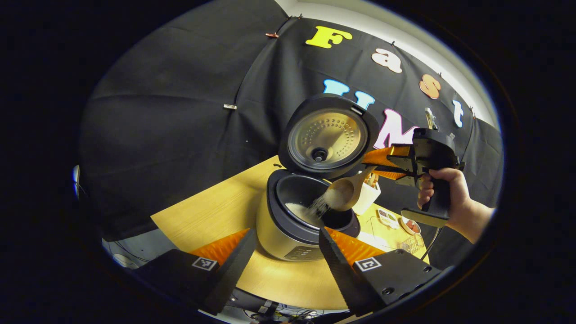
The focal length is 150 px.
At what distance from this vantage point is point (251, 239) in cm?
12.2

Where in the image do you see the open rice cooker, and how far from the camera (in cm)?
[306,216], 38.8 cm

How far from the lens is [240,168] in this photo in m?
1.01

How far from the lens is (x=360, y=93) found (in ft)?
2.30

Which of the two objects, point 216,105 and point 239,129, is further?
point 239,129

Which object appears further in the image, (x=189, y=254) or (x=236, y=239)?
(x=236, y=239)

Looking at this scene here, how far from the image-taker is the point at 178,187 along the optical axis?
0.69m

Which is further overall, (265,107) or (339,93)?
(265,107)

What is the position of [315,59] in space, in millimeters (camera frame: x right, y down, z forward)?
(188, -791, 699)

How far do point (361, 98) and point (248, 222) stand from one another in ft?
3.02

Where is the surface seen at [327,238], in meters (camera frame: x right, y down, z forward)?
(0.037, 0.078, 0.113)

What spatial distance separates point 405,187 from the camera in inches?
29.17

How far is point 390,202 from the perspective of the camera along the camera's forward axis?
79.8 cm

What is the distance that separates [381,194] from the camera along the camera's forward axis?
2.668 feet

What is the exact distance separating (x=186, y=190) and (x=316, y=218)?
0.82m

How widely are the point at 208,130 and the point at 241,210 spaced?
62.0 cm

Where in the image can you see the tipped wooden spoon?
(344, 193)

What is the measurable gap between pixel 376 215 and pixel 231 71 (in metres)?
1.23

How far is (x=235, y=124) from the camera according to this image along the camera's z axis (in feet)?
2.88
